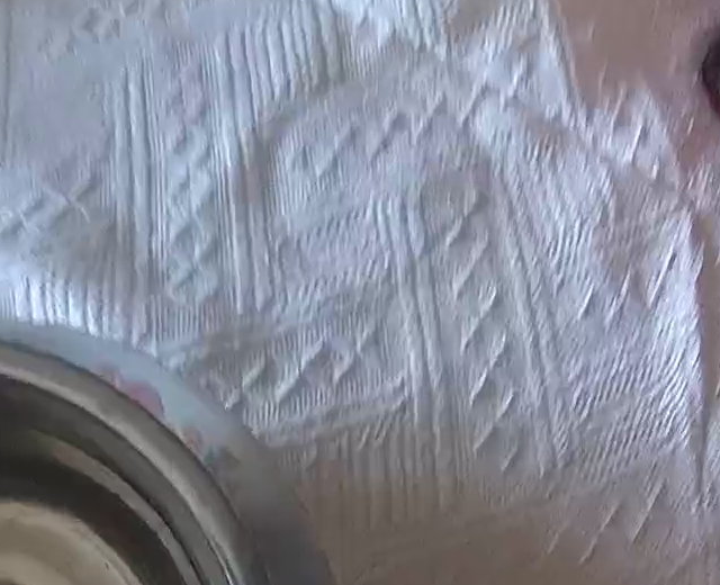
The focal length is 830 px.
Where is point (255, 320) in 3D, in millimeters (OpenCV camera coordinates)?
(-31, 8, 251)

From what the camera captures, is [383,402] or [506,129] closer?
[383,402]

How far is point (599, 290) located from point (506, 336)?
0.035m

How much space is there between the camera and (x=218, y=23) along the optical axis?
280 millimetres

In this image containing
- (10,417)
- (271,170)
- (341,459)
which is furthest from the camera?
(271,170)

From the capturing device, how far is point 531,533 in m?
0.239

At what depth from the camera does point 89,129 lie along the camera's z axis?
0.879 ft

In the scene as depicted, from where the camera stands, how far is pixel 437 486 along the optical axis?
0.791 ft

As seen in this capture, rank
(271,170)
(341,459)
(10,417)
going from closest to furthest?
(10,417) → (341,459) → (271,170)

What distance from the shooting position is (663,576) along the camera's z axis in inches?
9.36

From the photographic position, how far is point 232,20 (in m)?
0.280

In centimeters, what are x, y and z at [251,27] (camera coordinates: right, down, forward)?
(-3.4, -9.2, 28.0)

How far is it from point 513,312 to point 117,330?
0.121 meters

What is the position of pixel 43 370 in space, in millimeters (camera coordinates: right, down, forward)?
(-67, 16, 170)

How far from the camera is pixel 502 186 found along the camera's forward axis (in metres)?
0.272

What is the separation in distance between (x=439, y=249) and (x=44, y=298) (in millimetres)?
123

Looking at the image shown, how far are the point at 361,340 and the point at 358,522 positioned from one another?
5.4cm

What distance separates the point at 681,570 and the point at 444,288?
0.375 ft

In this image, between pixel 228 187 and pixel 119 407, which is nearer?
pixel 119 407

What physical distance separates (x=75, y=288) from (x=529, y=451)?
0.478ft

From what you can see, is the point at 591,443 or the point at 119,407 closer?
the point at 119,407

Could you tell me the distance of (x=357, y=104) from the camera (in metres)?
0.277

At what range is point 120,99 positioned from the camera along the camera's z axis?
27.2 centimetres
